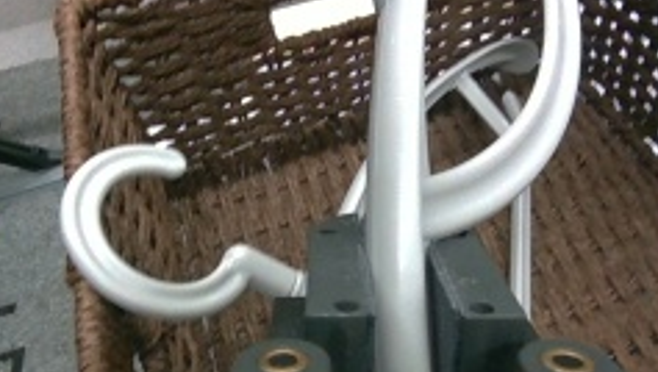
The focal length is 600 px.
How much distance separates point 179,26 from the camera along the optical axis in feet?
0.932

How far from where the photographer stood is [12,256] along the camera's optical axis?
45.76 inches

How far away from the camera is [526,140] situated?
0.125 metres

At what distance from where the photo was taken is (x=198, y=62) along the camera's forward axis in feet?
0.979

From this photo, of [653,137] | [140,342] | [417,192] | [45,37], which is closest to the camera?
[417,192]

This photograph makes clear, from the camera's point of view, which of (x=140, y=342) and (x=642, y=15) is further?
(x=642, y=15)

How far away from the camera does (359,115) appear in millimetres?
352

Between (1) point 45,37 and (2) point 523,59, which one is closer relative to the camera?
(2) point 523,59

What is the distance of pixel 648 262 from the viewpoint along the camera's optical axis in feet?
0.908

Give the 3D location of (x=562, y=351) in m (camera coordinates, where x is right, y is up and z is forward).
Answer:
(0.029, -0.020, 0.072)

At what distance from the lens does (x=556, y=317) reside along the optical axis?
26.4 centimetres

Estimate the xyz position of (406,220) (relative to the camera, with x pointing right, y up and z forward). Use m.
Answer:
(0.013, -0.006, 0.096)

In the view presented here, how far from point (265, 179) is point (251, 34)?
80mm

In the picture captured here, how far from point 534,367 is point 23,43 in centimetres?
185.4

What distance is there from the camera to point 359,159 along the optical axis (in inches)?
13.33

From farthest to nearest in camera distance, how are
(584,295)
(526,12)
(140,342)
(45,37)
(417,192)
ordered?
(45,37) > (526,12) > (584,295) > (140,342) > (417,192)

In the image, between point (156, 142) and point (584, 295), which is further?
point (156, 142)

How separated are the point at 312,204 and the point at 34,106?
1.370 m

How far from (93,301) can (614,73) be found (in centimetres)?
28.3

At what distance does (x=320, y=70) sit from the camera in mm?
325

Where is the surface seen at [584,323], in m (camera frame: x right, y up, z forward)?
(0.113, -0.061, 0.261)

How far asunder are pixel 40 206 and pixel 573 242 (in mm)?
1194

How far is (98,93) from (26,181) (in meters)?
1.170
